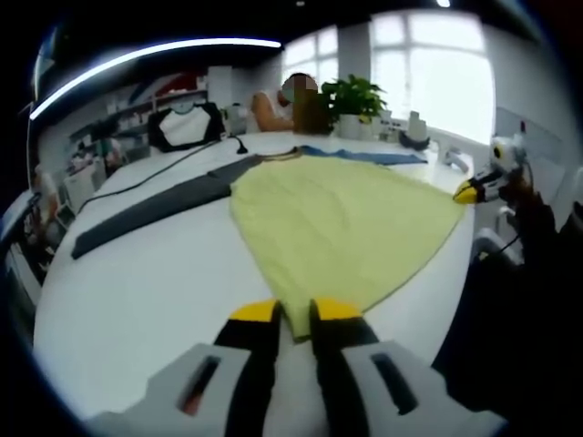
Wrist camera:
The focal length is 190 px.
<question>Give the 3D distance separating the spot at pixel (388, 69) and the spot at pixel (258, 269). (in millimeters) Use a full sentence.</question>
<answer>The spot at pixel (388, 69) and the spot at pixel (258, 269) sit about 2899 millimeters from each other.</answer>
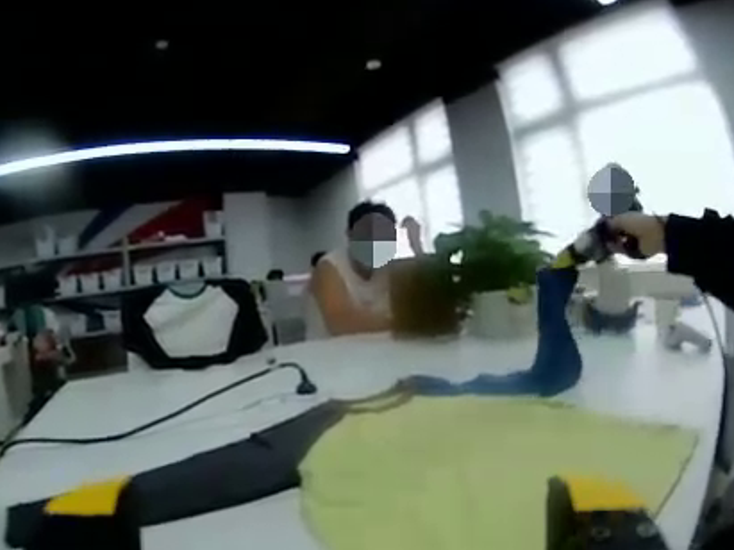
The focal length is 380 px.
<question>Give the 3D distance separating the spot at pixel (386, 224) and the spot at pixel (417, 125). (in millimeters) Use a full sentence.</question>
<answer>The spot at pixel (386, 224) and the spot at pixel (417, 125) sit about 2676 millimeters from each other.</answer>
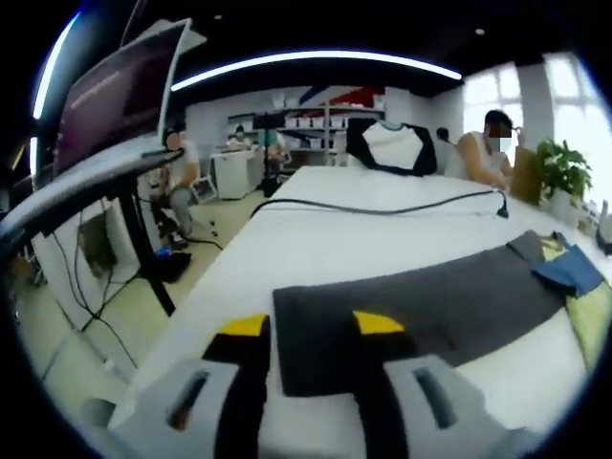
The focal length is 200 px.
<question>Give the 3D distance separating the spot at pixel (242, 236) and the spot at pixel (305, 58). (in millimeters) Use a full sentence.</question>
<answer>The spot at pixel (242, 236) and the spot at pixel (305, 58) sit about 4905 millimeters from each other.</answer>
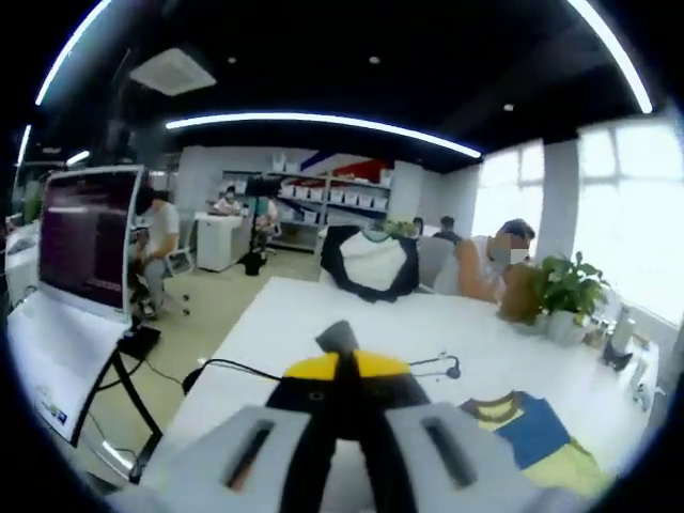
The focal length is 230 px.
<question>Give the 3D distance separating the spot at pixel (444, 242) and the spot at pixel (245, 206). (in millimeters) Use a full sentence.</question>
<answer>The spot at pixel (444, 242) and the spot at pixel (245, 206) sit about 3578 millimeters from each other.</answer>
